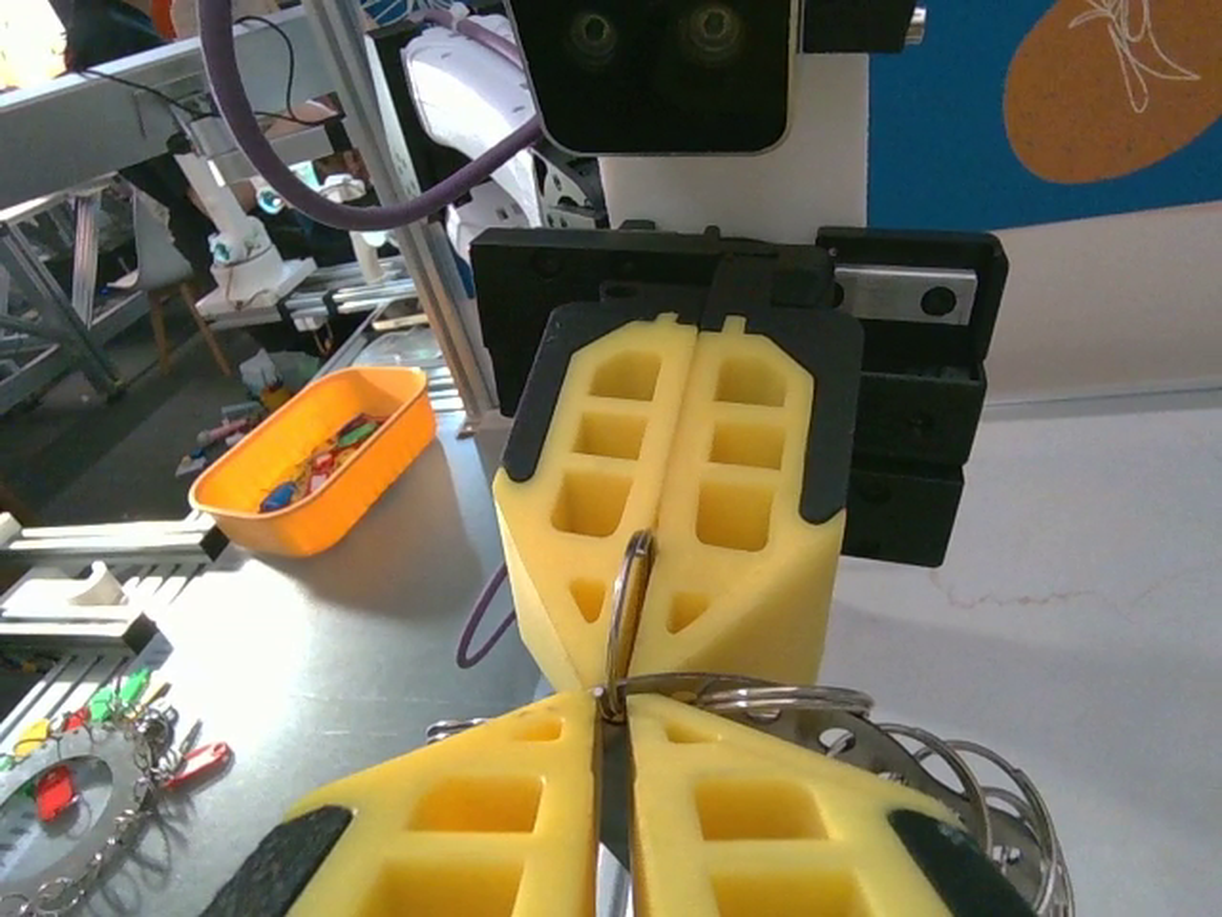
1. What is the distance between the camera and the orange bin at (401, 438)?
75.7 centimeters
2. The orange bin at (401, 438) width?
24.8 centimeters
